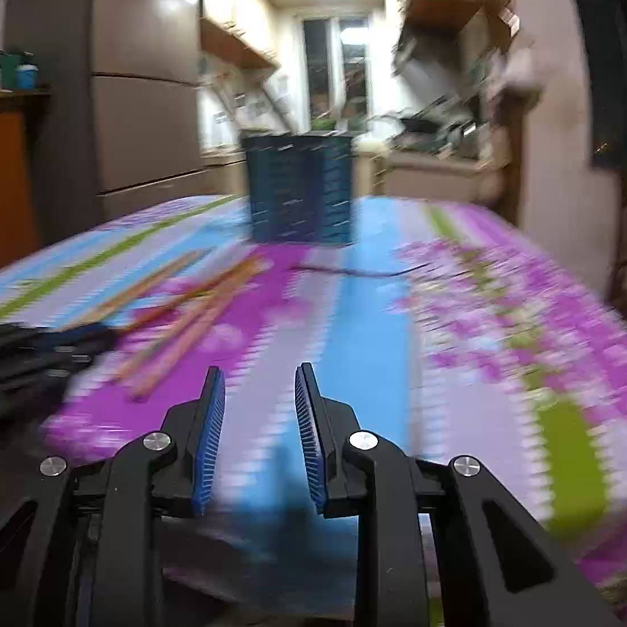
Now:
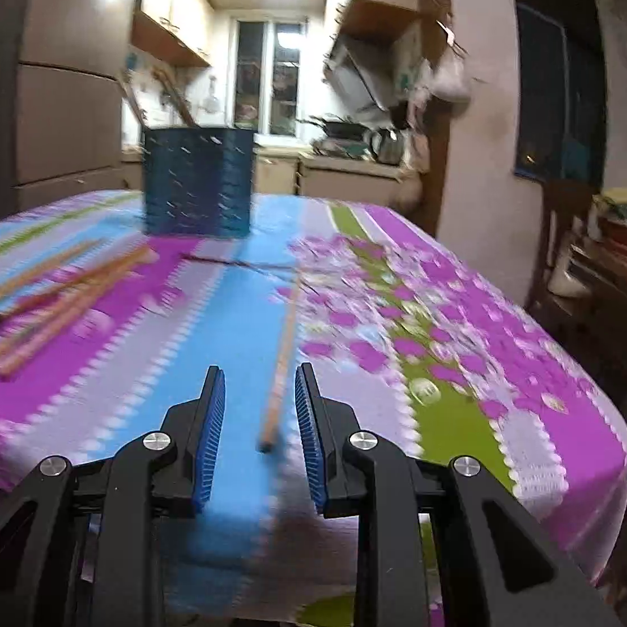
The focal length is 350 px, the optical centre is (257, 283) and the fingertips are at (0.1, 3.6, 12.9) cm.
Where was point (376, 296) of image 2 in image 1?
[490, 304]
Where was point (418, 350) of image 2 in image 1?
[532, 359]
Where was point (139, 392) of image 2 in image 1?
[285, 409]
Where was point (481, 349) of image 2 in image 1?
[584, 356]
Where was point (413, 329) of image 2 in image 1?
[526, 338]
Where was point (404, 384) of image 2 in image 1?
[521, 394]
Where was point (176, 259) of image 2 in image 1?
[287, 268]
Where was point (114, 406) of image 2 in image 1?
[264, 426]
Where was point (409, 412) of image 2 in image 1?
[526, 421]
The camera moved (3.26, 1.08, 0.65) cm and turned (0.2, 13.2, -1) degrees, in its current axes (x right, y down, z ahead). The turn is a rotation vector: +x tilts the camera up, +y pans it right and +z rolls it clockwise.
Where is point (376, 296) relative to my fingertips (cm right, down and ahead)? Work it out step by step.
Same point in image 1: (490, 304)
Lens distortion: too large to triangulate
Depth by eye: about 28.0 cm
Right of the camera: about 9.9 cm
Down from the camera: about 1.1 cm
Offset = (right, down, depth) - fingertips = (9.9, 1.1, 28.0) - (0.1, 3.6, 12.9) = (9.8, -2.5, 15.1) cm
Between the fingers? no
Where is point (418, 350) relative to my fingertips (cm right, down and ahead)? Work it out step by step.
Same point in image 1: (532, 359)
Lens distortion: too large to triangulate
Depth by eye: about 20.5 cm
Right of the camera: about 10.3 cm
Down from the camera: about 4.3 cm
Offset = (right, down, depth) - fingertips = (10.3, 4.3, 20.5) - (0.1, 3.6, 12.9) = (10.2, 0.7, 7.6) cm
Between the fingers? no
